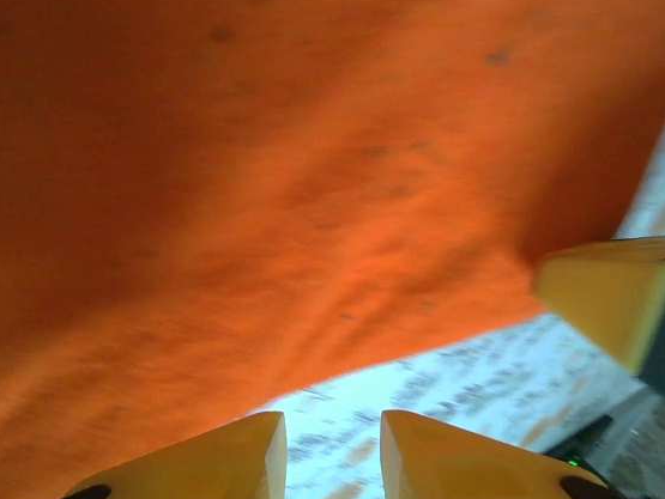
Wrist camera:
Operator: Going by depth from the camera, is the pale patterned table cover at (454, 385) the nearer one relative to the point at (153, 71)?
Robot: no
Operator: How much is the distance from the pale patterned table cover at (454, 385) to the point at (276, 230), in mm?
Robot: About 167 mm apart.
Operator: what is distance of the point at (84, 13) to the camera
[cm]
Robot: Approximately 7.5 cm.
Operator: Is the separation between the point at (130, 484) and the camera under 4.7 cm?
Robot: no
